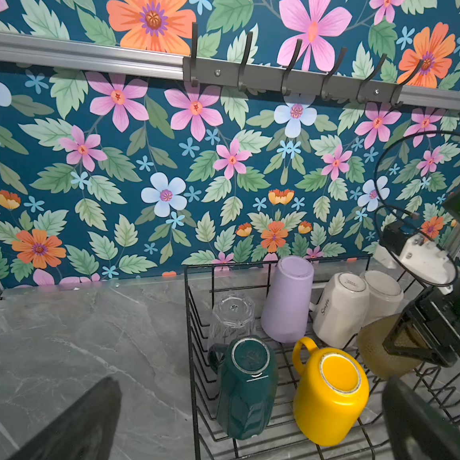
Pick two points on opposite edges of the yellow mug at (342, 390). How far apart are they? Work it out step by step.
Actual size ≈ 8.9 cm
Opposite edges: (296, 391), (369, 390)
Size in pixels = sqrt((369 - 296)^2 + (391 - 390)^2) = 73 px
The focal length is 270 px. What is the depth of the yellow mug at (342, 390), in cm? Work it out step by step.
Depth = focal length * actual size / size in pixels = 270 * 8.9 / 73 = 32.9 cm
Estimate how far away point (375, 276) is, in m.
0.527
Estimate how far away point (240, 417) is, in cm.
32.3
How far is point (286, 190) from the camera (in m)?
0.596
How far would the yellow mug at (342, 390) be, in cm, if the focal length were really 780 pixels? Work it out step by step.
Depth = focal length * actual size / size in pixels = 780 * 8.9 / 73 = 95.1 cm
